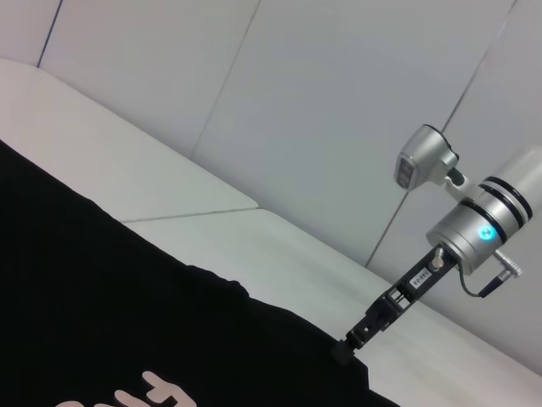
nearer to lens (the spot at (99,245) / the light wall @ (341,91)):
The spot at (99,245)
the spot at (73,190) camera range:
64.4 centimeters
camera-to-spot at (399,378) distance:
59.0 centimeters
